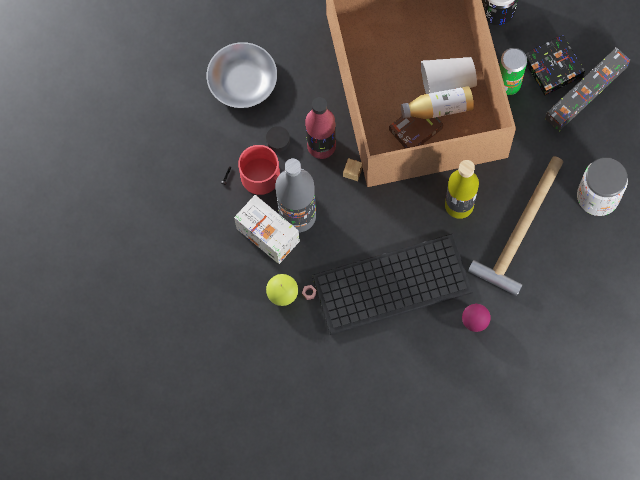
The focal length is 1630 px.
Input: Find the depth of the bottle at (296, 196). Write numbers in words.
Output: Three hundred seventeen centimetres.
Input: Now find how far the surface at (524, 197) is from the can at (513, 69). Write numbers in words.
Output: Twenty-seven centimetres.
Input: Depth of the can at (513, 69) from the viewer? Write numbers in words.
Output: Three hundred thirty-one centimetres.
Input: Depth to the surface at (524, 197), please. Write numbers in words.
Output: Three hundred thirty-seven centimetres.
Input: Along the viewing direction, how far away is the bowl at (241, 75)? Write numbers in words.
Output: Three hundred forty-six centimetres.
